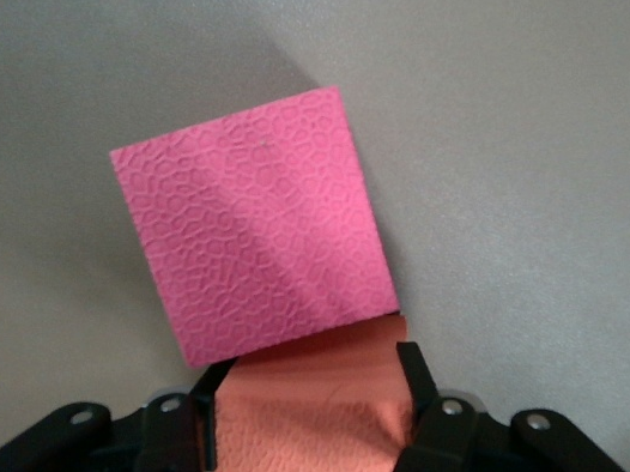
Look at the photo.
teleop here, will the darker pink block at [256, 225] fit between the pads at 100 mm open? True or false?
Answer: true
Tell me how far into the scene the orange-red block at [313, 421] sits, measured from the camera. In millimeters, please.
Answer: 117 mm
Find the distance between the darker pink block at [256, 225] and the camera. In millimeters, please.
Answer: 116 mm
